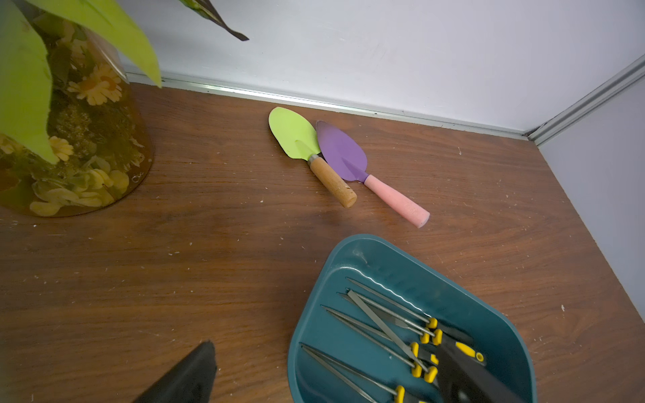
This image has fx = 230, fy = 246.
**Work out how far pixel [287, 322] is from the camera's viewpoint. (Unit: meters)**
0.245 m.

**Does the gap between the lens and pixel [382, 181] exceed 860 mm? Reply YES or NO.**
NO.

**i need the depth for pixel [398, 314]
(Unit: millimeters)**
275 mm.

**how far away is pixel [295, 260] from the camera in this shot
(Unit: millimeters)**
274 mm.

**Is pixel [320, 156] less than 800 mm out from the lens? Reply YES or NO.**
YES.

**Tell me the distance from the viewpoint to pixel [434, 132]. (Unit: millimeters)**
473 mm.

